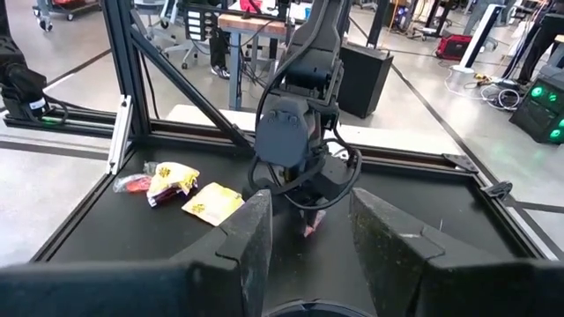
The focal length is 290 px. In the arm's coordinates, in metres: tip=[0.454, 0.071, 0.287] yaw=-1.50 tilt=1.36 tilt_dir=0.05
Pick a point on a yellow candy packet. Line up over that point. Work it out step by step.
Yellow candy packet: pixel (216, 202)
Going straight down, the gripper lands: below the picture
Gap right in the picture ≈ -0.092 m
Gap up in the picture ≈ 0.286 m
Picture right, in the arm's axes = (cos(yaw), sin(yaw)) = (cos(-1.50), sin(-1.50)) = (0.071, -0.997)
Picture up, in the arm's axes = (-sin(yaw), cos(yaw)) = (0.997, 0.071)
Move = gap right × picture right + gap up × picture up = -0.092 × (0.071, -0.997) + 0.286 × (0.997, 0.071) = (0.279, 0.112) m
Target = tip + move = (0.454, 0.071) + (0.279, 0.112) = (0.733, 0.183) m
Length of the move = √(0.279² + 0.112²) = 0.301 m
Already lined up (within 0.02 m)? 0.301 ≥ 0.02, so no
